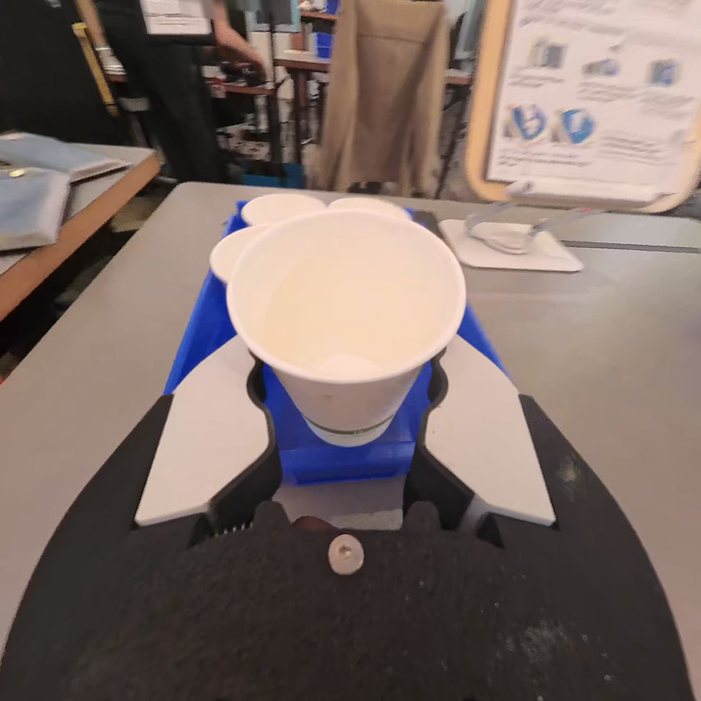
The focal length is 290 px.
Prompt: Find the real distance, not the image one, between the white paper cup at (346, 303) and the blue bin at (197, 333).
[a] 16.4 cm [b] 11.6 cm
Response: b

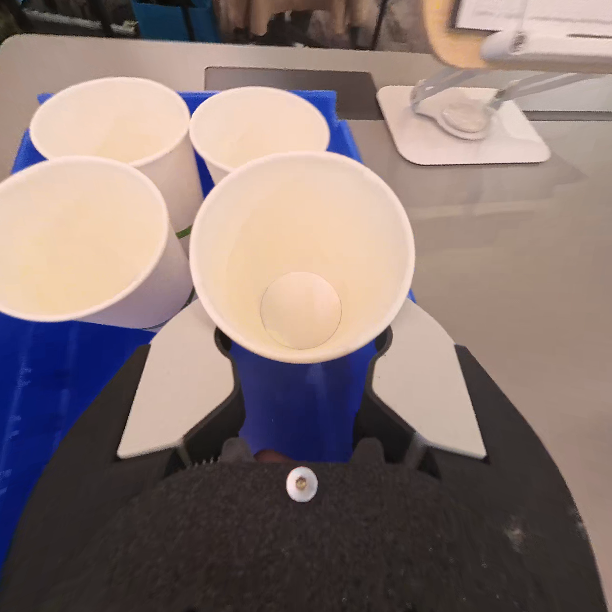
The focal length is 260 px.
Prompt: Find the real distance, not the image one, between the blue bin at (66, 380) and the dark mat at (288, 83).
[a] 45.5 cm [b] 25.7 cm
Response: a

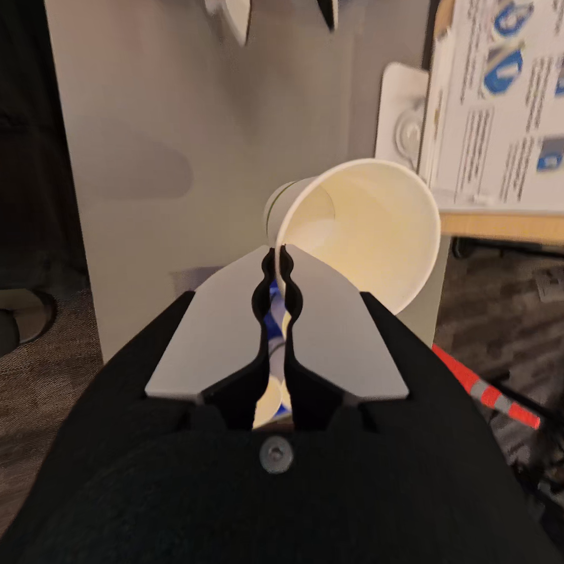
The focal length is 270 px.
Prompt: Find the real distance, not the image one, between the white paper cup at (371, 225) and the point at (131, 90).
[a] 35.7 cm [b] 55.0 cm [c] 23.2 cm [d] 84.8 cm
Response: a

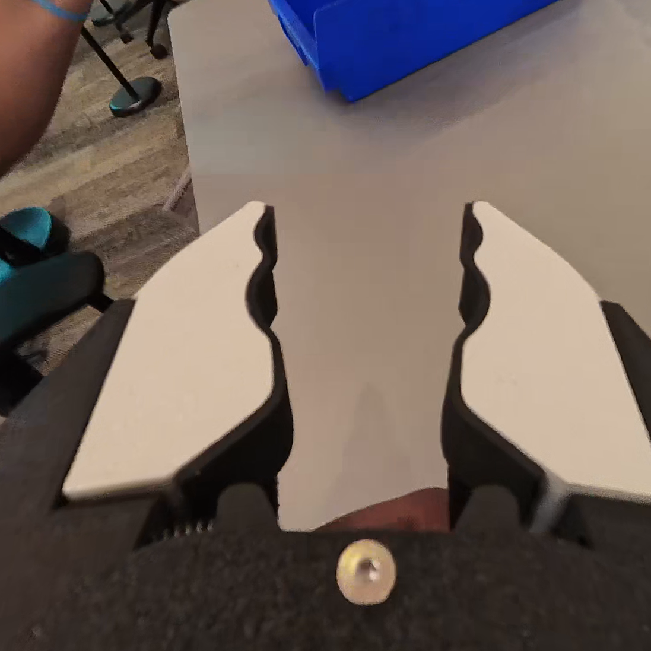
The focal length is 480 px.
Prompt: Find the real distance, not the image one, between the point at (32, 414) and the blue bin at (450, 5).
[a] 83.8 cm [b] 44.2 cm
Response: b

